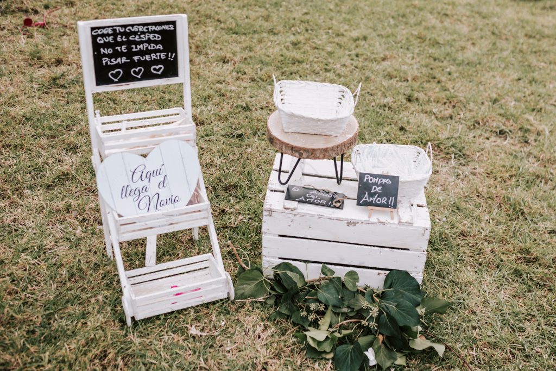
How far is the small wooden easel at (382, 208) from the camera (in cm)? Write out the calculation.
Opposite edges: (398, 177), (368, 217)
Real span ≈ 26.2 cm
Apparent span = √((398 - 368)² + (217 - 177)²) = 50 px
Focal length ≈ 470 px
Distance from the camera = focal length · real span / apparent span = 470 · 26.2 / 50 = 246.3 cm
